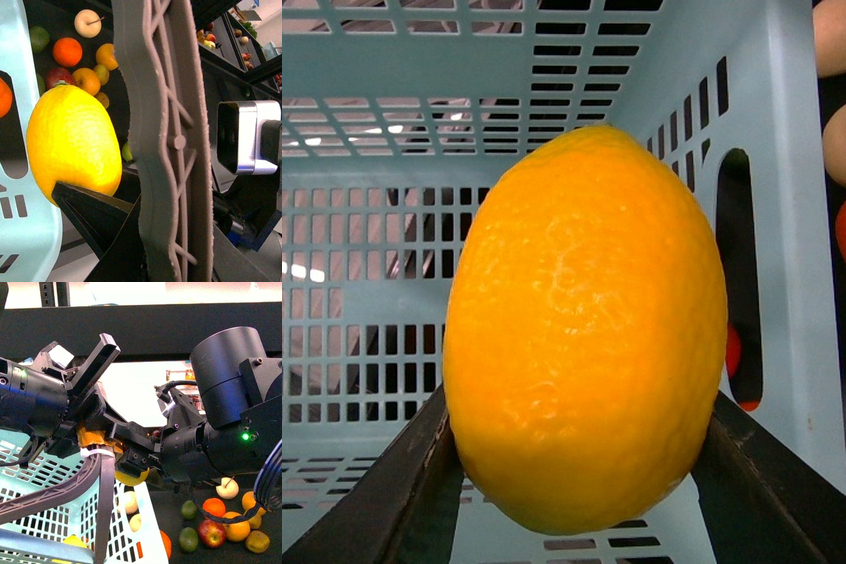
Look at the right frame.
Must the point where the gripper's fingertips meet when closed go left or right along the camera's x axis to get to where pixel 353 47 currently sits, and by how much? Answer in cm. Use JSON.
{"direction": "left", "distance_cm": 10.6}

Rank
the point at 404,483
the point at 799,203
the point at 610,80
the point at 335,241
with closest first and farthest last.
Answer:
the point at 404,483 → the point at 799,203 → the point at 610,80 → the point at 335,241

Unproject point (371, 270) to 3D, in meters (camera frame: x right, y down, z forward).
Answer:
(-0.143, -0.008, 0.340)

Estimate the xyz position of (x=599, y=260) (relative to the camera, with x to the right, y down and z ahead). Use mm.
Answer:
(5, -3, 72)

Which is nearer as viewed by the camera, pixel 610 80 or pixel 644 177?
pixel 644 177

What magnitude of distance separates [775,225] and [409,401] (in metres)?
0.264

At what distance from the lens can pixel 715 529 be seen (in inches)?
3.30

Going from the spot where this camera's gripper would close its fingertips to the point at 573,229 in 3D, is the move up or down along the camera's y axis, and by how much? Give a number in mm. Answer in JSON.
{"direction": "up", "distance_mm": 32}

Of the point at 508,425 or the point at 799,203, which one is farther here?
the point at 799,203

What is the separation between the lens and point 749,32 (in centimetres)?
18.8

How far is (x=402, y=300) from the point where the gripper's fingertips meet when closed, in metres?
0.266

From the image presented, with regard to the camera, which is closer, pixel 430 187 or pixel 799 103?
pixel 799 103

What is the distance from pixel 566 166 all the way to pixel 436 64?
20.1 centimetres

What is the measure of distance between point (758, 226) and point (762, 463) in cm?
13.5

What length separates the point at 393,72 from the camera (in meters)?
0.245

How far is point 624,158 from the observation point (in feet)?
0.267

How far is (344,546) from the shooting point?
0.056 m

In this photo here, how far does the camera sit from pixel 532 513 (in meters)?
0.074

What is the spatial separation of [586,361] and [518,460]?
1.9 cm

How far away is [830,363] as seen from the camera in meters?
0.167

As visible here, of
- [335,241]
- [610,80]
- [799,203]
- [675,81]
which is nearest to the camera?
[799,203]

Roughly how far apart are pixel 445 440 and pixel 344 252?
302 mm

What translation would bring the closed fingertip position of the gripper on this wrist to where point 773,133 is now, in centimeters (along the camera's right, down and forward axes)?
(7.6, -7.8, 7.6)

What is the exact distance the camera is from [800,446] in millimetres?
164

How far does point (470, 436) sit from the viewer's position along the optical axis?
0.074 m

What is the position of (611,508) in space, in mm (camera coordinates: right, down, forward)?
(7, 35, 73)

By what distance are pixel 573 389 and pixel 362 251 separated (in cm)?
31.3
